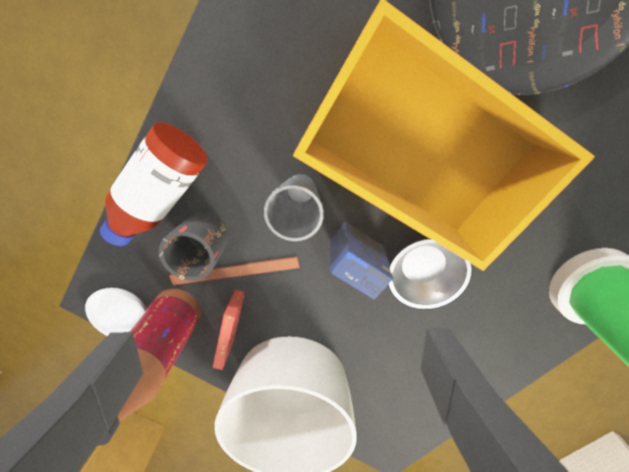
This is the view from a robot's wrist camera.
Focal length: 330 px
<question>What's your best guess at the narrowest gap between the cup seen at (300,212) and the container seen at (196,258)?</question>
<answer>7.1 cm</answer>
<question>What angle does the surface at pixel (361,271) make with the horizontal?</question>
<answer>0 deg</answer>
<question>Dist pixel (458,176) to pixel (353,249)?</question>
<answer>13.0 cm</answer>
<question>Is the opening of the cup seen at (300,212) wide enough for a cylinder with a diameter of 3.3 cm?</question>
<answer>yes</answer>
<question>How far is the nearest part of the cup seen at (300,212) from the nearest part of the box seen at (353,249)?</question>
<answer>3.5 cm</answer>
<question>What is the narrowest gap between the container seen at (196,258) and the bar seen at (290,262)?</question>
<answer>2.0 cm</answer>
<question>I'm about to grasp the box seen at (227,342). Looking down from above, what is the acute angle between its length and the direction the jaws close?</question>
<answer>74 deg</answer>
